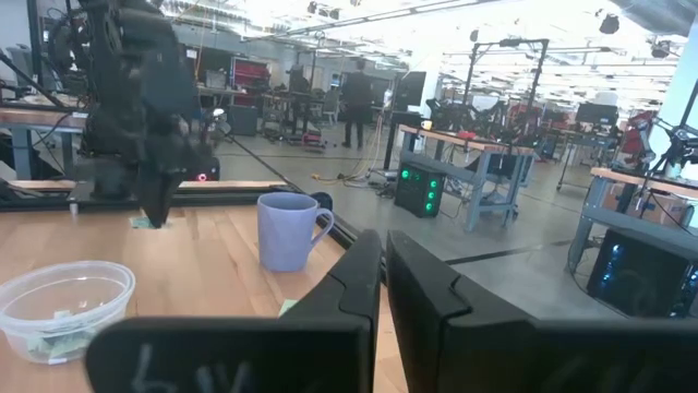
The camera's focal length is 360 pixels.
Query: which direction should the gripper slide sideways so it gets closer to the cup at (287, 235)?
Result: Left.
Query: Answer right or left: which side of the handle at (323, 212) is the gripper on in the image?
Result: Right.
